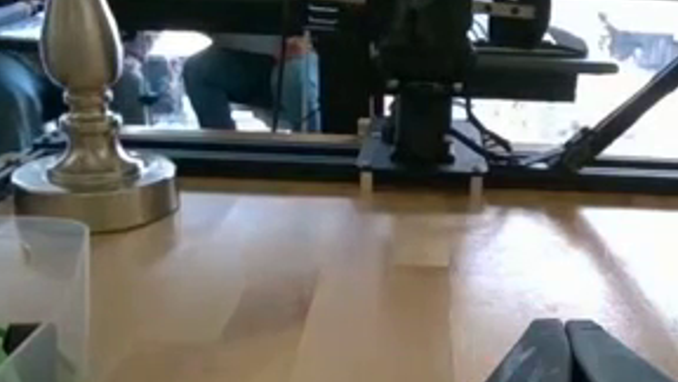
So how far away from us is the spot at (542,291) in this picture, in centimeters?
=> Approx. 53.0 cm.
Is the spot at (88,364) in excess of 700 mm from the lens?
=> No.
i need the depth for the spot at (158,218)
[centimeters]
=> Approx. 66.6 cm.
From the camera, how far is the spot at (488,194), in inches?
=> Approx. 28.7 in.
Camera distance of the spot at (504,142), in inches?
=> Approx. 30.5 in.
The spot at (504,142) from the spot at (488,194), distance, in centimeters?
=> Approx. 7.6 cm.
